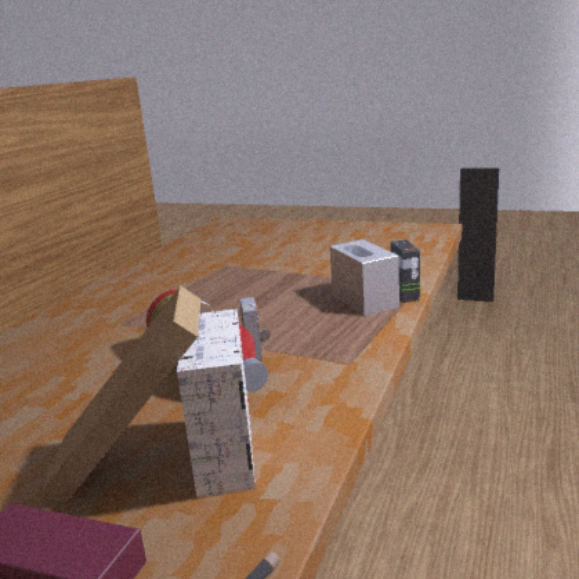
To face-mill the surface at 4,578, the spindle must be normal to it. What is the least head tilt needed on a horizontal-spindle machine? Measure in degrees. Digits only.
0
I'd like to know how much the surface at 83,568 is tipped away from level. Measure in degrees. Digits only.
0
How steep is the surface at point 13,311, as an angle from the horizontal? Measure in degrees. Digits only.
90
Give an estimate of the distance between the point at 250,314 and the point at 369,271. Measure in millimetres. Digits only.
183
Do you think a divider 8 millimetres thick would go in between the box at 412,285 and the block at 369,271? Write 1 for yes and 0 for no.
1
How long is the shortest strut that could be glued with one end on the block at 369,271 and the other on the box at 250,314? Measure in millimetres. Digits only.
150
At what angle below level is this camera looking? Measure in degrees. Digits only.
21
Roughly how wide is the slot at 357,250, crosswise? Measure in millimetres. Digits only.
24
